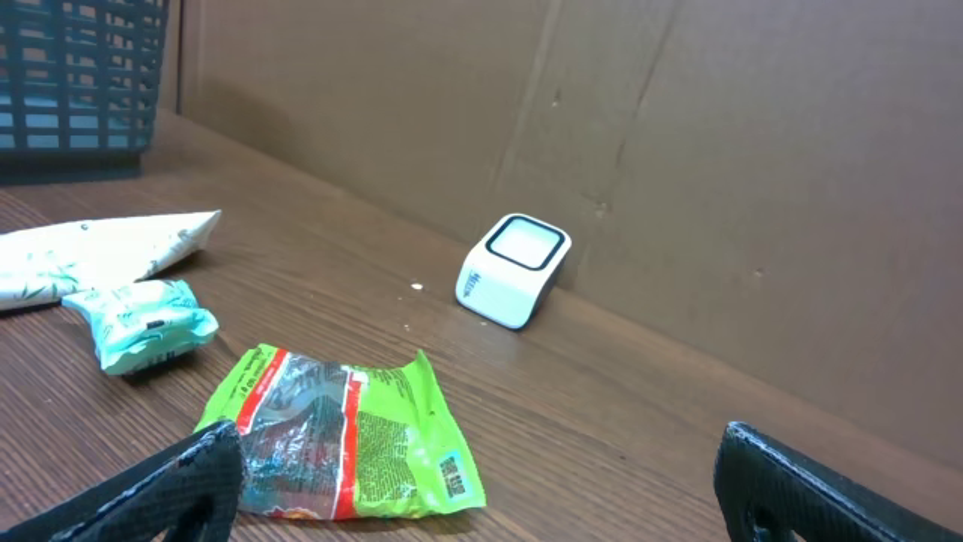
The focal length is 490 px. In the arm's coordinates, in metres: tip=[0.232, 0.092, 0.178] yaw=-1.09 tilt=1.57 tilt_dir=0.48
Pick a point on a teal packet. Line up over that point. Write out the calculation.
Teal packet: at (148, 321)
Where the gripper would land: below the image
Gap right in the image: about -0.181 m
Gap up in the image: about 0.195 m
Image right, in the arm's axes = (cos(yaw), sin(yaw)) = (cos(-1.09), sin(-1.09)) = (0.462, -0.887)
Image up, in the arm's axes = (-sin(yaw), cos(yaw)) = (0.887, 0.462)
Move = gap right * image right + gap up * image up = -0.181 * (0.462, -0.887) + 0.195 * (0.887, 0.462) = (0.089, 0.251) m
Target = tip + move = (0.232, 0.092) + (0.089, 0.251) = (0.321, 0.343) m
Distance to move = sqrt(0.089^2 + 0.251^2) = 0.266 m
Lined up already (within 0.02 m)? 0.266 >= 0.02, so no
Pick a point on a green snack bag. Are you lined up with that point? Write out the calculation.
Green snack bag: at (352, 441)
Where the gripper would land: below the image
Gap right in the image: about -0.034 m
Gap up in the image: about 0.149 m
Image right, in the arm's axes = (cos(yaw), sin(yaw)) = (cos(-1.09), sin(-1.09)) = (0.462, -0.887)
Image up, in the arm's axes = (-sin(yaw), cos(yaw)) = (0.887, 0.462)
Move = gap right * image right + gap up * image up = -0.034 * (0.462, -0.887) + 0.149 * (0.887, 0.462) = (0.116, 0.099) m
Target = tip + move = (0.232, 0.092) + (0.116, 0.099) = (0.348, 0.191) m
Distance to move = sqrt(0.116^2 + 0.099^2) = 0.153 m
Lined up (within 0.02 m)? 0.153 >= 0.02, so no
